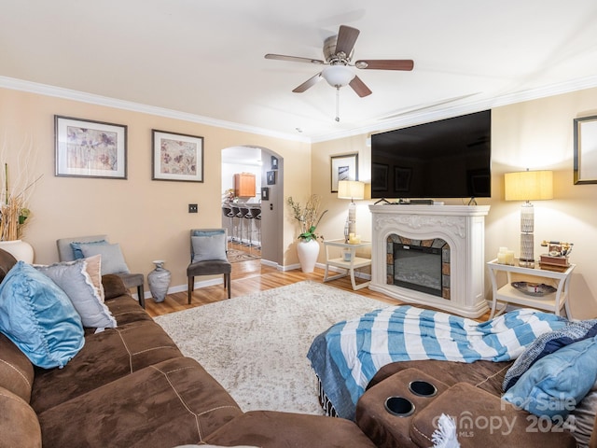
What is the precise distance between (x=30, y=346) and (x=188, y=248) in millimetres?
3037

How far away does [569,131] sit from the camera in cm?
304

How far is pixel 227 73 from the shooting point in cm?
286

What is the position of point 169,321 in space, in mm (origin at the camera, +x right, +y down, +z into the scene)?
(-1374, 1036, 3160)

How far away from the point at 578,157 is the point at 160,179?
188 inches

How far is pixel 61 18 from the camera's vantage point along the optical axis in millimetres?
2018

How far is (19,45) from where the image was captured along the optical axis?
7.73 ft

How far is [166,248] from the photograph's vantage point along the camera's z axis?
414 cm

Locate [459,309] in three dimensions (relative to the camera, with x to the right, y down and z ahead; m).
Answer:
(1.86, 0.99, 3.44)

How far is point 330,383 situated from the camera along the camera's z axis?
64.4 inches

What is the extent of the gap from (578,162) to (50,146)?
18.1ft

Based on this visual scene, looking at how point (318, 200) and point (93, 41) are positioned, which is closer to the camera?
point (93, 41)

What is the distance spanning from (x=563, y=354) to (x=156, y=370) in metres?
1.60

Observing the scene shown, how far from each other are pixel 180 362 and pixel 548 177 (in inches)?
142

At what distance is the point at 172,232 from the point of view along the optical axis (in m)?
4.18

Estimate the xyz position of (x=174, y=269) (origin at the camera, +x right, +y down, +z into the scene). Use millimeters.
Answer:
(-1761, 644, 4234)

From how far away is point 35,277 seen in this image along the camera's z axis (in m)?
1.49

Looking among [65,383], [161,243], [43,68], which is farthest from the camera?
[161,243]

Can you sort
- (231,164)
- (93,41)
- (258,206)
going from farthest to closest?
(231,164), (258,206), (93,41)

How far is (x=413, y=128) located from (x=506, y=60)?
143cm

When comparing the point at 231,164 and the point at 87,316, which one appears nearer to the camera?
the point at 87,316

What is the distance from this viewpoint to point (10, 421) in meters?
0.80

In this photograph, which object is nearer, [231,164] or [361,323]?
[361,323]
